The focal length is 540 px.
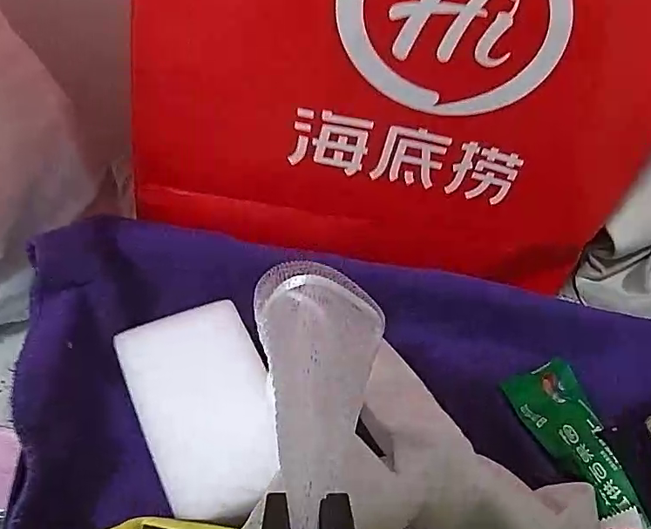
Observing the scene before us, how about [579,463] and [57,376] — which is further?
[579,463]

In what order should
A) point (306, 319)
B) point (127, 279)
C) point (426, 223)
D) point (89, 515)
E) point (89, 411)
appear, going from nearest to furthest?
point (306, 319) < point (89, 515) < point (89, 411) < point (127, 279) < point (426, 223)

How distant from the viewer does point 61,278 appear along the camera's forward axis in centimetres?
19.1

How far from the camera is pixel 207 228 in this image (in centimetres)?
24.0

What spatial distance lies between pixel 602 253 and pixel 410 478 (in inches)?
8.56

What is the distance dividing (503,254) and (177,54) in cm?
17.0

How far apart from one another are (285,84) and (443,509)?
0.509 feet

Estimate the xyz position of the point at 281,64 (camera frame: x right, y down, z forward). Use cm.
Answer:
(-1.5, -7.4, 18.6)

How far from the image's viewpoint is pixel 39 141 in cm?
19.2

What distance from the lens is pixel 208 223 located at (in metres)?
0.239

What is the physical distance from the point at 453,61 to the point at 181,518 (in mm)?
182

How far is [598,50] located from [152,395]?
0.690ft

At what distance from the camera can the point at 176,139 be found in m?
0.210

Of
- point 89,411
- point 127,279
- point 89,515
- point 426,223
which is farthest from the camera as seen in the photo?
point 426,223

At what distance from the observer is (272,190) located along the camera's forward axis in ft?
0.749

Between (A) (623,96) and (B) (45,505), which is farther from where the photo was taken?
(A) (623,96)

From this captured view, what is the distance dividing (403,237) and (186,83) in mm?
117

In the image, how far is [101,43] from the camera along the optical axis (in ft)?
0.849

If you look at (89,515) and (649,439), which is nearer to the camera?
(89,515)

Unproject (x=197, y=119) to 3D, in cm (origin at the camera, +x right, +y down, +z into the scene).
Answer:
(-4.9, -5.9, 20.4)

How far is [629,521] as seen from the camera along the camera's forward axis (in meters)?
0.193

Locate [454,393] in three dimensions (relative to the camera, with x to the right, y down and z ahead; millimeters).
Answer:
(61, 59, 241)

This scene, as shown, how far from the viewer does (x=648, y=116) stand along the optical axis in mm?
197
